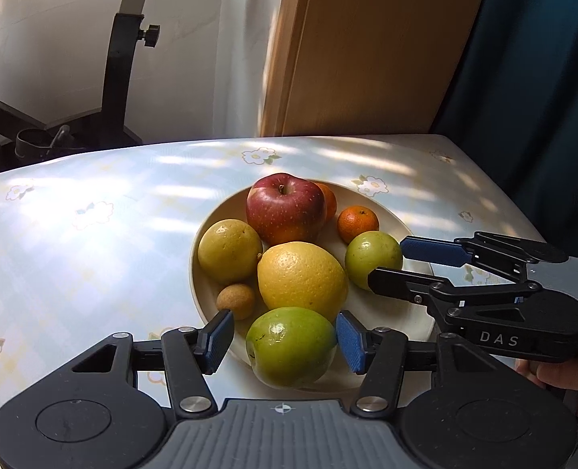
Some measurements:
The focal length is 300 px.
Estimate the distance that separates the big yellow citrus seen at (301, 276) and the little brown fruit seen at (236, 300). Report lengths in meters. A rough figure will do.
0.05 m.
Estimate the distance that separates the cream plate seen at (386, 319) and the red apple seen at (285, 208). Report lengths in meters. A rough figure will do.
0.12 m.
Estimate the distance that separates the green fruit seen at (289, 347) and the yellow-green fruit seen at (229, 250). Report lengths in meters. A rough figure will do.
0.09 m.
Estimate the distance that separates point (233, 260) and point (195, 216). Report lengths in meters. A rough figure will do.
0.09 m.
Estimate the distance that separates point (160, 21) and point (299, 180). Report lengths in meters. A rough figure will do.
0.82 m.
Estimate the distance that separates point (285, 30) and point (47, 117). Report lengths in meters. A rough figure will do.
0.87 m.
